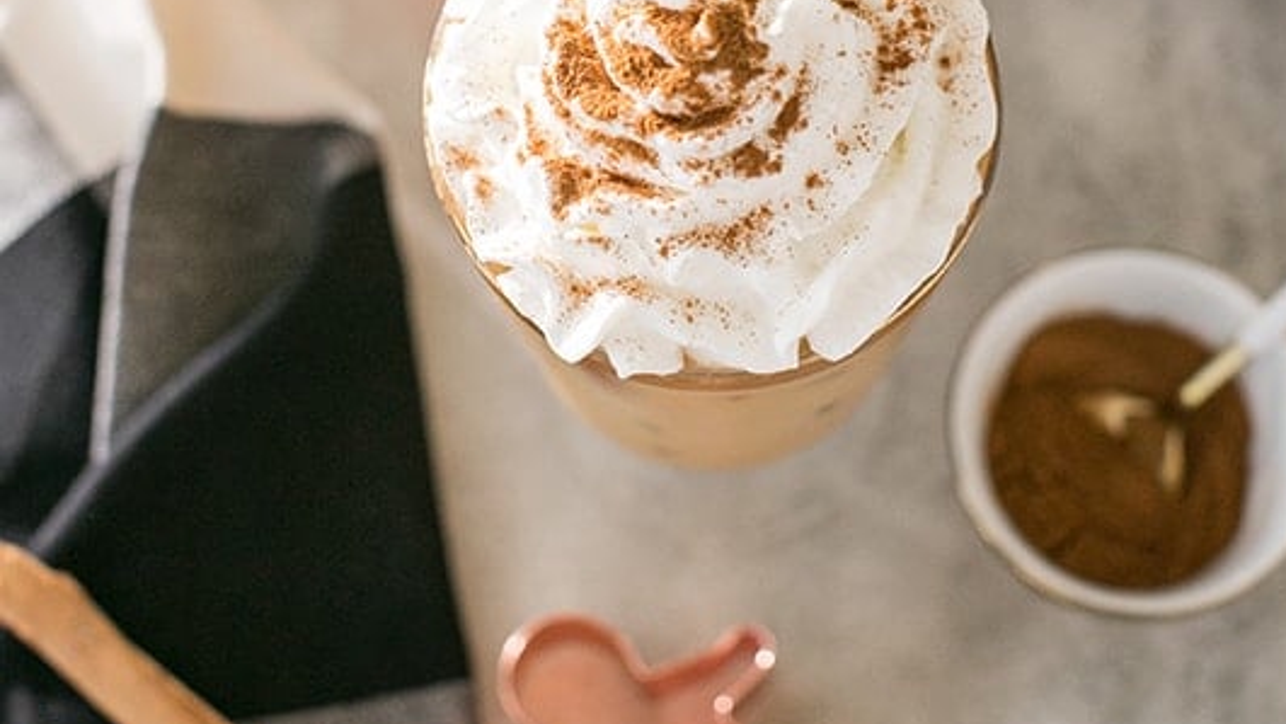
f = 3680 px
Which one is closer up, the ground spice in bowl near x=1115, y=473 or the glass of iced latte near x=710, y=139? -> The glass of iced latte
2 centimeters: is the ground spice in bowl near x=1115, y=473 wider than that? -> Yes
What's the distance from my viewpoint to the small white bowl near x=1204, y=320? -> 68.5 centimeters
